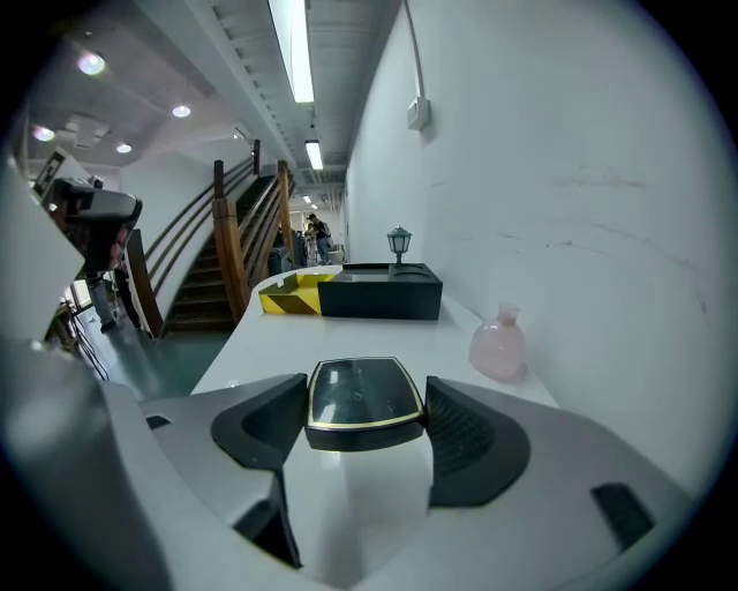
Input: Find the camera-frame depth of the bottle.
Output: ~192 millimetres
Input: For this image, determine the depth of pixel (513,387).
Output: ~173 millimetres
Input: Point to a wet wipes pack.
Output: I don't see any wet wipes pack in this image.
